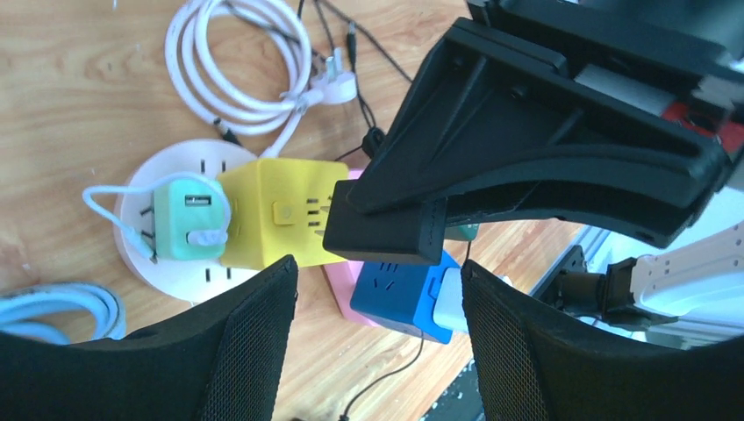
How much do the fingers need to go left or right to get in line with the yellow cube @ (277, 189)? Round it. Left 0.05 metres
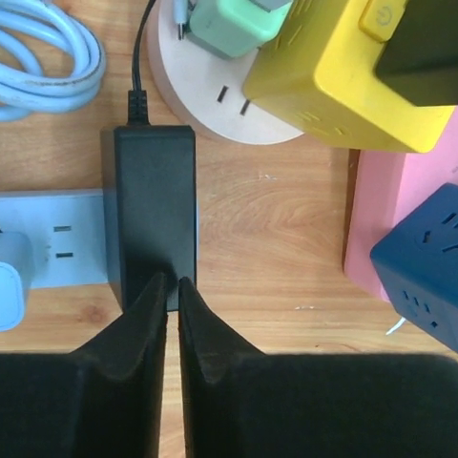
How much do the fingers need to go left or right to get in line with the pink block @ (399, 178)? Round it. Right 0.11 metres
